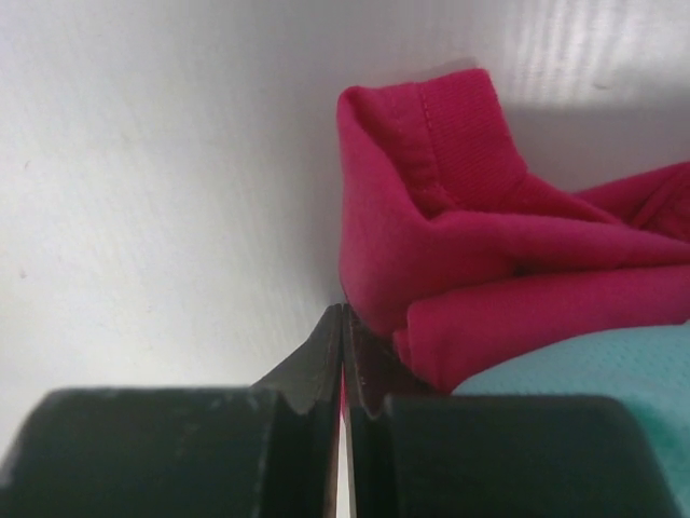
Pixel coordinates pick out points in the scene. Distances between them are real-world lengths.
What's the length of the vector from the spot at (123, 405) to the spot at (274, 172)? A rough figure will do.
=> Approximately 4 inches.
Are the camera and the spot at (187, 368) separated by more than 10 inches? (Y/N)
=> N.
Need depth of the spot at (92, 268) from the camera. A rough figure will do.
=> Approximately 6 inches.
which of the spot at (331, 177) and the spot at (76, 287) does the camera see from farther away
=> The spot at (76, 287).
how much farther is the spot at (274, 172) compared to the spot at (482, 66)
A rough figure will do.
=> Approximately 1 inch.
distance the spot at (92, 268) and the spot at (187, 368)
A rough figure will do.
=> Approximately 2 inches.
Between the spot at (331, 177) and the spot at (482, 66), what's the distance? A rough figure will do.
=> Approximately 2 inches.
